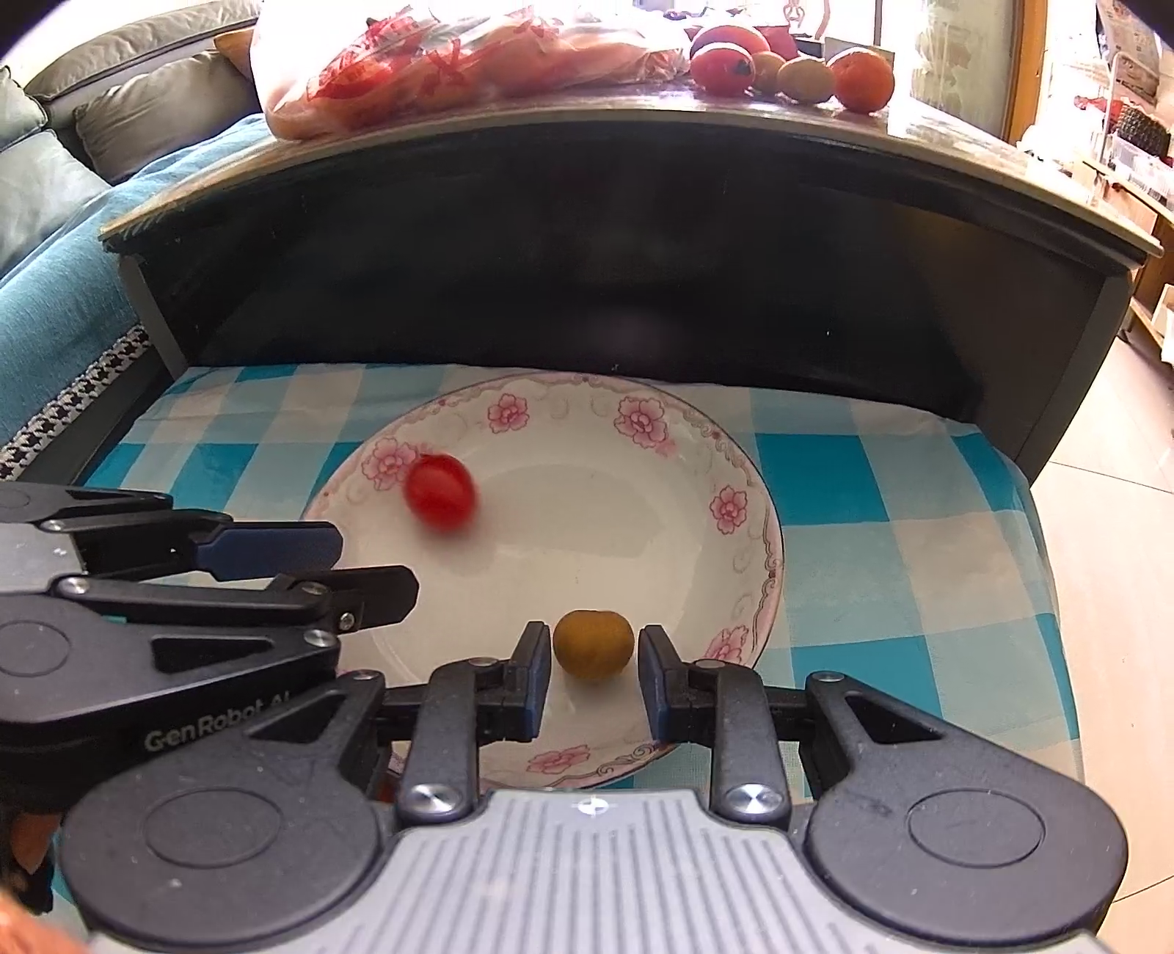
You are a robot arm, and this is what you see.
<question>Can you see whether the white floral plate or the tan round fruit located at (593,641) is farther from the camera?</question>
<answer>the white floral plate</answer>
<question>How far is it from the red tomato located at (438,488) over to the tan round fruit located at (593,641) (centimetres)?</question>
<answer>9.7 centimetres</answer>
<question>The red tomato located at (438,488): how wide (centimetres)?</question>
<answer>3.1 centimetres</answer>
